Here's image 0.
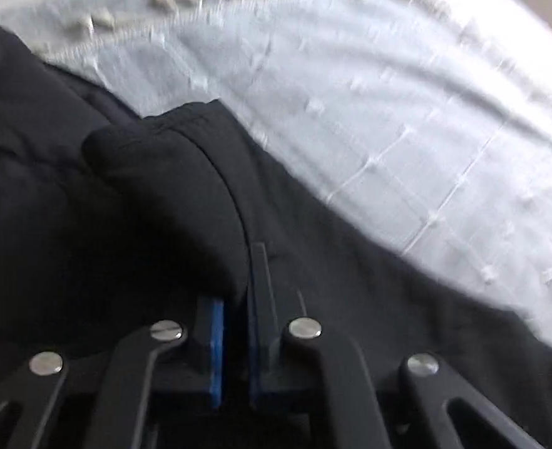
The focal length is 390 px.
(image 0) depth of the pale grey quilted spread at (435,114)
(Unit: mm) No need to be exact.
approx. 398mm
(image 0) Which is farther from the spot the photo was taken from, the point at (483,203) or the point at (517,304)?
the point at (483,203)
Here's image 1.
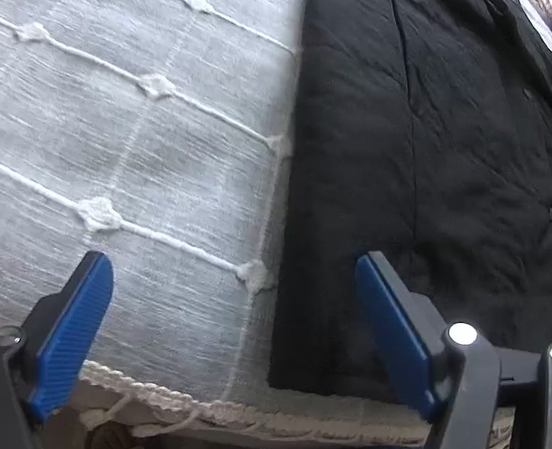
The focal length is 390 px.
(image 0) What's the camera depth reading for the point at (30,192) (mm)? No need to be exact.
approx. 143mm
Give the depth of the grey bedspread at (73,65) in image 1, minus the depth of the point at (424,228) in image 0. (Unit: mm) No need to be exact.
-167mm
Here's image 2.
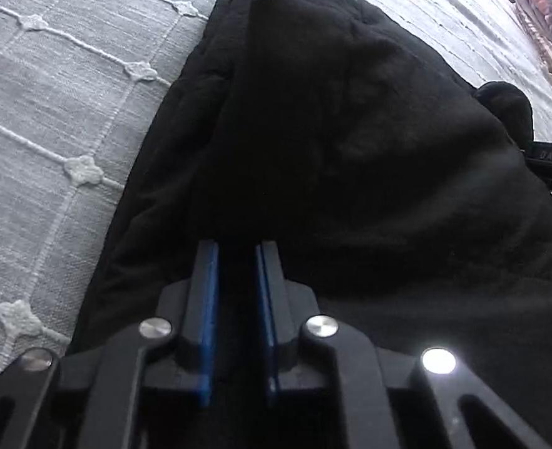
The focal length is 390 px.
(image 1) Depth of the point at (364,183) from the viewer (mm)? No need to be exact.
approx. 186mm
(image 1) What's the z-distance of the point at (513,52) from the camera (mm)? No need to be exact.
approx. 379mm
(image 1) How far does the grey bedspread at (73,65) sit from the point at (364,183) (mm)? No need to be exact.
approx. 148mm
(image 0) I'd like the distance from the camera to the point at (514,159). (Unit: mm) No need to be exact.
approx. 405mm
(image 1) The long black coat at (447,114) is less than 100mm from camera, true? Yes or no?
no
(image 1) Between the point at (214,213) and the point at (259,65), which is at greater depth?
the point at (259,65)
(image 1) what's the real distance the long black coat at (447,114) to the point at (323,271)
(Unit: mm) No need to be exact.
approx. 167mm
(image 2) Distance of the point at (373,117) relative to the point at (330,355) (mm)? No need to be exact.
approx. 107mm
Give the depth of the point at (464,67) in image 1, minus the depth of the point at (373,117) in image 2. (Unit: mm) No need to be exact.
144mm
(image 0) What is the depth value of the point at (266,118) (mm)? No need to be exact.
approx. 315mm
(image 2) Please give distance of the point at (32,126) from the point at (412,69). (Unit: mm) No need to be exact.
approx. 184mm
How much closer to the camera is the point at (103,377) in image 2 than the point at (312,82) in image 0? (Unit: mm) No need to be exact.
296mm
